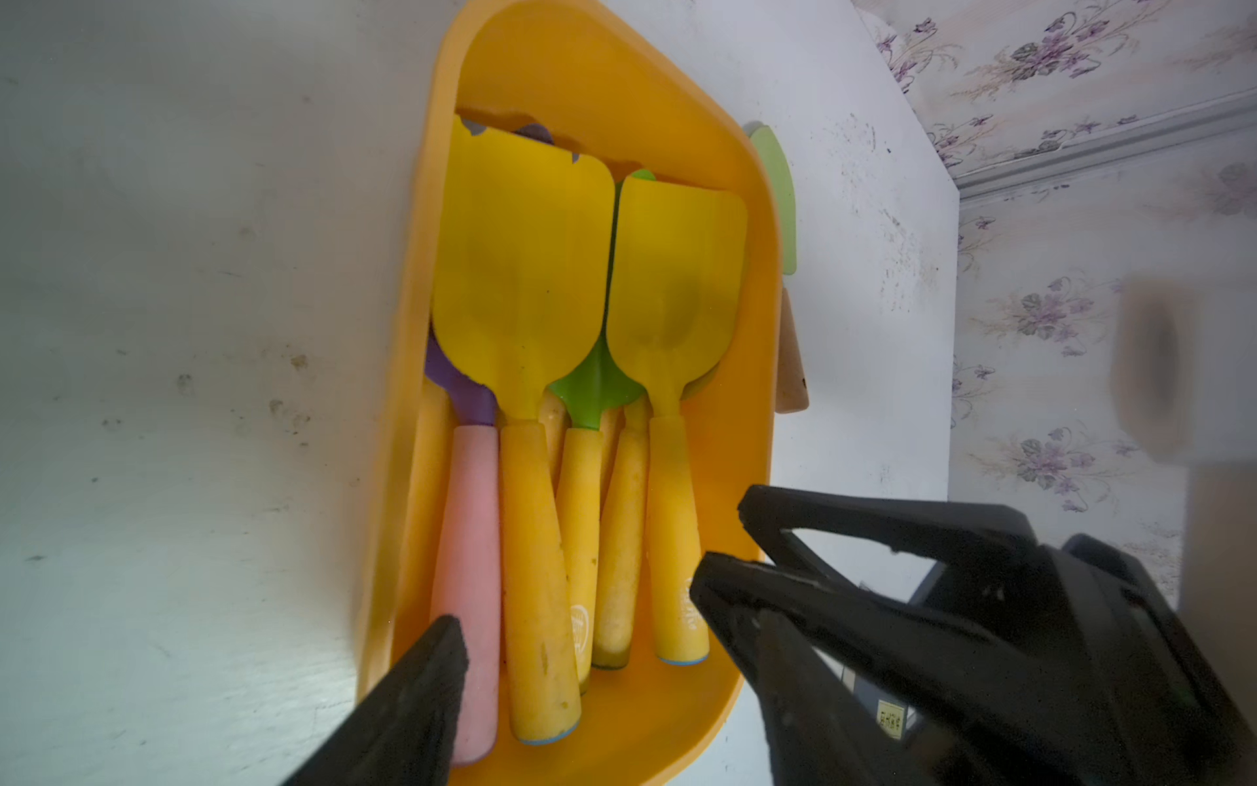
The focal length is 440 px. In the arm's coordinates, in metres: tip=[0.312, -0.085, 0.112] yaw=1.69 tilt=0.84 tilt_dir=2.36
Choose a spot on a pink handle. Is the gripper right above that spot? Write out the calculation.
Pink handle: at (469, 545)
Where the gripper would land: (470, 542)
Offset right in the picture ≈ 0.000 m
Offset up in the picture ≈ -0.002 m
Picture right, in the arm's axes = (cos(yaw), sin(yaw)) = (cos(1.69), sin(1.69)) = (-0.119, 0.993)
Picture up, in the arm's axes = (-sin(yaw), cos(yaw)) = (-0.993, -0.119)
Move = offset right * picture right + offset up * picture up = 0.000 * (-0.119, 0.993) + (-0.002) * (-0.993, -0.119) = (0.002, 0.000) m
Goal = tip + move = (0.312, -0.085) + (0.002, 0.000) = (0.314, -0.085) m
Length of the move = sqrt(0.002^2 + 0.000^2) = 0.002 m
Lined up (within 0.02 m)? 0.002 < 0.02, so yes
